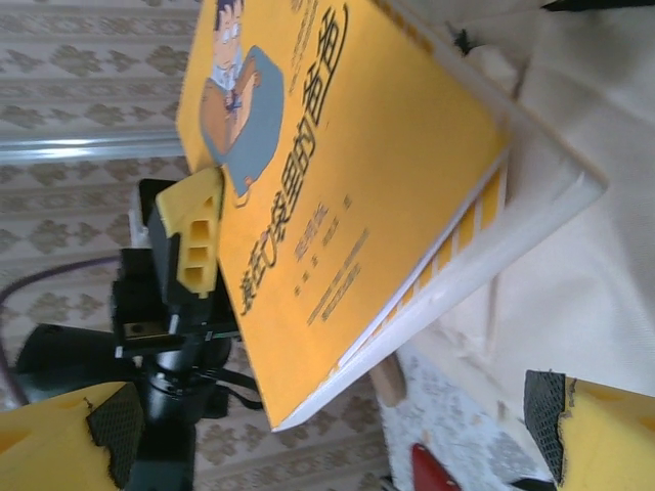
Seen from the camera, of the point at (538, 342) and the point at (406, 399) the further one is the point at (406, 399).
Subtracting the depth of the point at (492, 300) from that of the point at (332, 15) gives -6.5 inches.
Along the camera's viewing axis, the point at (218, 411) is 12.1 inches out.
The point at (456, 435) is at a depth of 18.2 inches.
